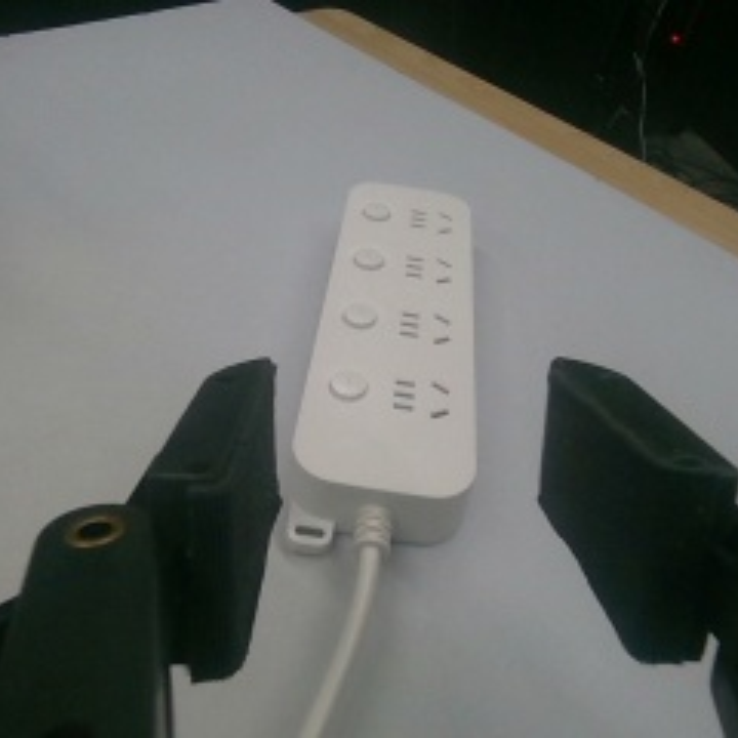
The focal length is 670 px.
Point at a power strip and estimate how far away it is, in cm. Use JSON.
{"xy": [382, 444], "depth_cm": 24.1}
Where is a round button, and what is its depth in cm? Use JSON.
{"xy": [349, 385], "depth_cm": 25.8}
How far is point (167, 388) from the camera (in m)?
0.29
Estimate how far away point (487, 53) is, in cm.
155.9
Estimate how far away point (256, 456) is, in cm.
8.4
